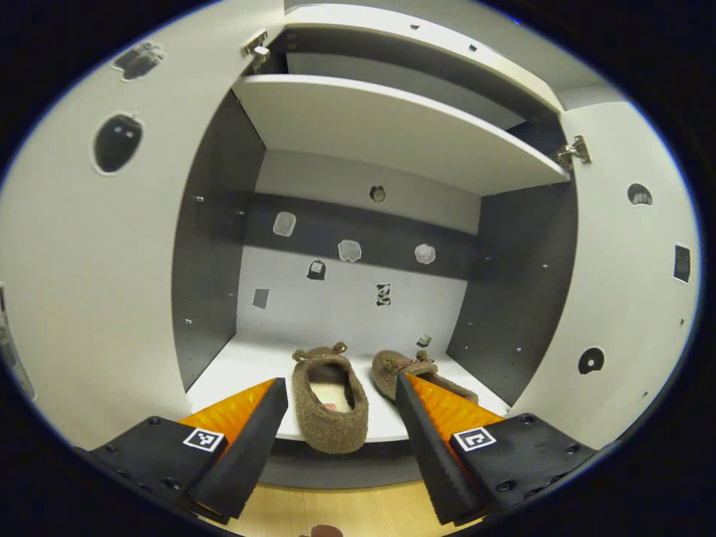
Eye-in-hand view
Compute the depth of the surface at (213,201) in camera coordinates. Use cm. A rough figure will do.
approx. 25 cm
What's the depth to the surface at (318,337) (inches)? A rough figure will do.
approx. 20 in
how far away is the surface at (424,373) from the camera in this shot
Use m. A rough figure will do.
approx. 0.28 m
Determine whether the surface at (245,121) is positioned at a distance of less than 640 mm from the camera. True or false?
true
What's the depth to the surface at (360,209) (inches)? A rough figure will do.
approx. 18 in
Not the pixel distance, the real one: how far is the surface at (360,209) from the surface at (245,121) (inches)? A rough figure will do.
approx. 11 in
